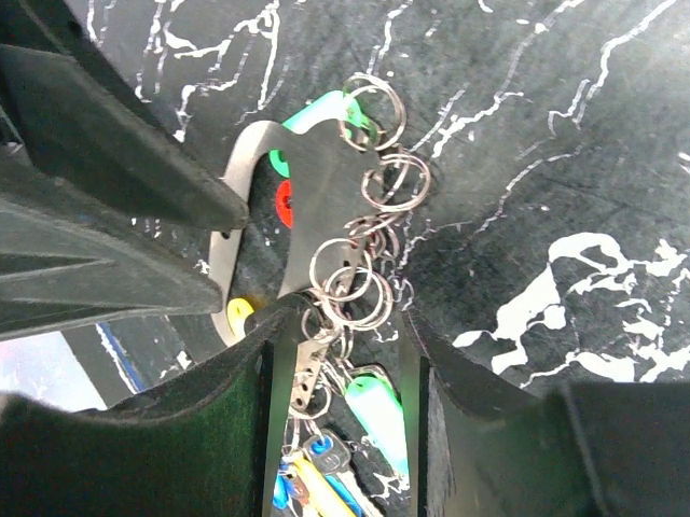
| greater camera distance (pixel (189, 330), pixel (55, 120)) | pixel (189, 330) |
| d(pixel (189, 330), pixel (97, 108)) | 0.149 m |
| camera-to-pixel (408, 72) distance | 0.159 m |
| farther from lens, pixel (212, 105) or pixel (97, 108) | pixel (212, 105) |
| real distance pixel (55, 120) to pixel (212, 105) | 0.075 m |
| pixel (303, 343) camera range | 0.212 m |
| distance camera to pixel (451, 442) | 0.061 m |
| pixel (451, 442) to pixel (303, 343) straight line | 0.155 m |
